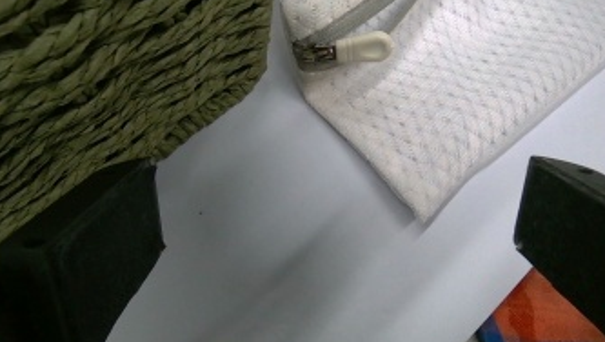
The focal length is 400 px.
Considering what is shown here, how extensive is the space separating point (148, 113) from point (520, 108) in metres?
0.144

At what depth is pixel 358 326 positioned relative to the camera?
138 mm

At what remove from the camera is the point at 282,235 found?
0.143m

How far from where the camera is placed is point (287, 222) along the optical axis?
5.70 inches

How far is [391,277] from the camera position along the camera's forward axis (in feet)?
0.471

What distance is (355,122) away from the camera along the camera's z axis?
15.5 cm

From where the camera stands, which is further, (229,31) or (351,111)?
(351,111)

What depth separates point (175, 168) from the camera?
0.145 m

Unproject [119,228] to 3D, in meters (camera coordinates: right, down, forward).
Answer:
(-0.036, 0.011, 0.079)

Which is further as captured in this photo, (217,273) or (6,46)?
(217,273)

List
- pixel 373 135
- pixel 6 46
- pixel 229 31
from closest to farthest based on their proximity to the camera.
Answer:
pixel 6 46, pixel 229 31, pixel 373 135

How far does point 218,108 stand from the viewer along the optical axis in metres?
0.147

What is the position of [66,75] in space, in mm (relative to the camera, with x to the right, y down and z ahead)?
(-46, -18, 77)

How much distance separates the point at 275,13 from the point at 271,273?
10.6cm

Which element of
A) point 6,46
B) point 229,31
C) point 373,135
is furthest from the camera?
point 373,135

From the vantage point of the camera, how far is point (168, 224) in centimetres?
14.0

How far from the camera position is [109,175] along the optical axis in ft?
0.279

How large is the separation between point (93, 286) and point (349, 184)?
99mm

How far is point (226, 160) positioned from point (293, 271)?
0.048m

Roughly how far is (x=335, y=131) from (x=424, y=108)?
37mm

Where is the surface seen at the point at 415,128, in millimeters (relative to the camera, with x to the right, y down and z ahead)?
(44, -17, 155)

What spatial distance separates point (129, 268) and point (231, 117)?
81mm
